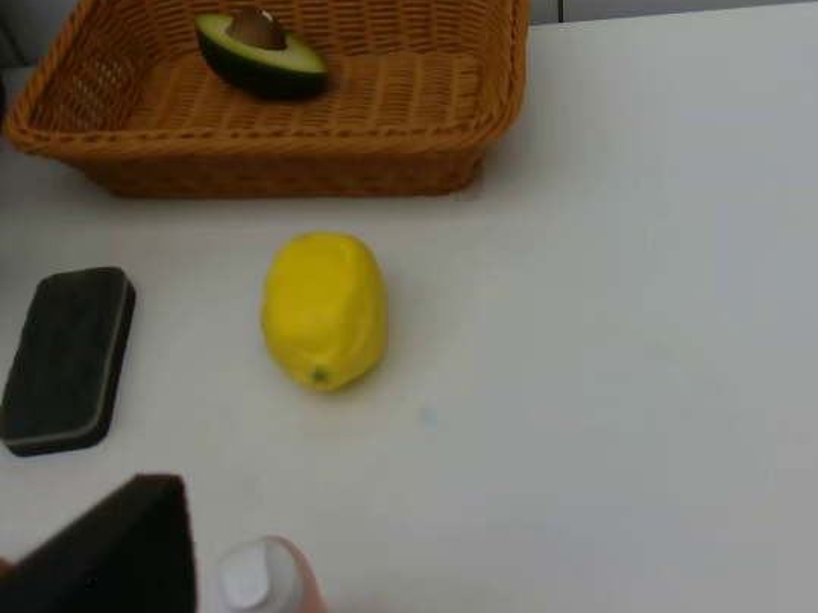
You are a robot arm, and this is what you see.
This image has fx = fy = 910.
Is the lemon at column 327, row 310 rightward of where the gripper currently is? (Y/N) N.
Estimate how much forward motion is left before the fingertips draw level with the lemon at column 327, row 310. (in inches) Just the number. 11.3
